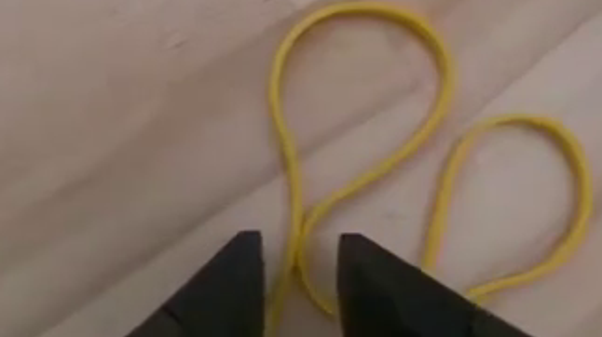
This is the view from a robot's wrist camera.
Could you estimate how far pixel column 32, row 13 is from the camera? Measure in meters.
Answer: 0.102 m.
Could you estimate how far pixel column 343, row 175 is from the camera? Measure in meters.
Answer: 0.111 m.
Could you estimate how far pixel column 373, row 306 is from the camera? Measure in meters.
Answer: 0.084 m.
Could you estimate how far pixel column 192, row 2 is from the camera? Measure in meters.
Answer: 0.109 m.
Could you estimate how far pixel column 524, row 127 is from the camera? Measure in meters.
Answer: 0.121 m.
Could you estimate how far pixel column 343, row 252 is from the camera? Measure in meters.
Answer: 0.100 m.
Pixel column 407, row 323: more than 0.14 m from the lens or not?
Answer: No.
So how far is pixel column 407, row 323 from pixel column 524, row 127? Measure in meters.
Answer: 0.063 m.
